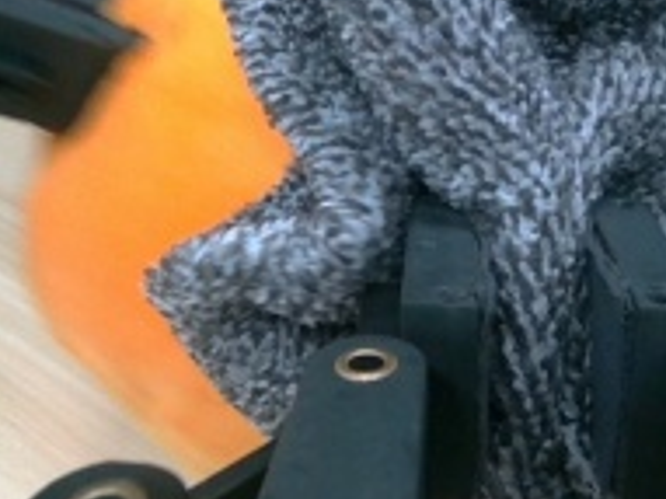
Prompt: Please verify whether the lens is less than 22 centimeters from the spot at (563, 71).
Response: Yes

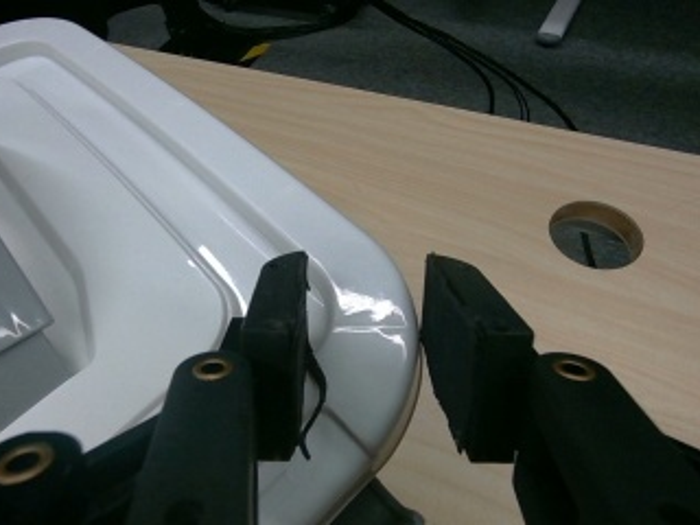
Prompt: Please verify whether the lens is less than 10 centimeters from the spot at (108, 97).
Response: No

